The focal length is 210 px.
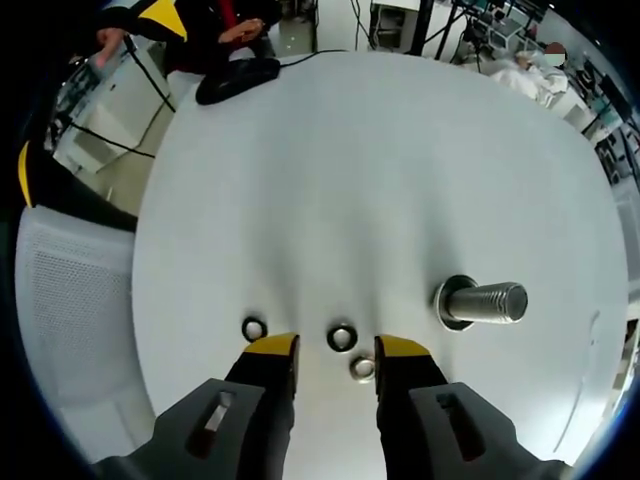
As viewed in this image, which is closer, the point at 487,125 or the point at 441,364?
the point at 441,364

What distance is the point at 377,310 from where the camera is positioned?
0.126 meters

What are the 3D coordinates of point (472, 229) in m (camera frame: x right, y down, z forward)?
(0.112, -0.011, 0.136)

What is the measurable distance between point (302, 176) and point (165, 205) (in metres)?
0.133

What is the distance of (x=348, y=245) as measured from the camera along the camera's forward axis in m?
0.137

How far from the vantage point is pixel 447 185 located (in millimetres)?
146

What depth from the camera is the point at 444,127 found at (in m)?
0.162

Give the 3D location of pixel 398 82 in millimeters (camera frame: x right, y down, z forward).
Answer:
(81, -184, 180)

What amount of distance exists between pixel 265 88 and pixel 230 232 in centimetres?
17.1

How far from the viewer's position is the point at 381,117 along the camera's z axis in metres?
0.165

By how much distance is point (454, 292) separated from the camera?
0.353 ft

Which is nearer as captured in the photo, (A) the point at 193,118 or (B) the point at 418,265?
(B) the point at 418,265

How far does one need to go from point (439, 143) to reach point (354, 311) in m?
0.159

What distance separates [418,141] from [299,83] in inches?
5.59

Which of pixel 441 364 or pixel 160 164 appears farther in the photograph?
pixel 160 164

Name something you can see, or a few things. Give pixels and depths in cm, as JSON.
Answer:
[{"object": "upright steel bolt", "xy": [480, 301], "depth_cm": 7.9}]

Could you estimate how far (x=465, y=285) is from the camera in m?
0.109

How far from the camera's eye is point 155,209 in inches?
6.04
